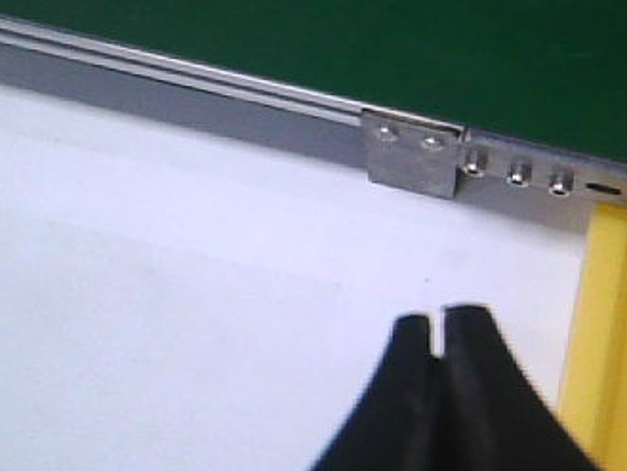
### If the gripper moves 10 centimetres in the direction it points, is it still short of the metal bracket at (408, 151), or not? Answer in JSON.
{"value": true}

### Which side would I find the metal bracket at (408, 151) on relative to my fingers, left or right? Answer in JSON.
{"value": "left"}

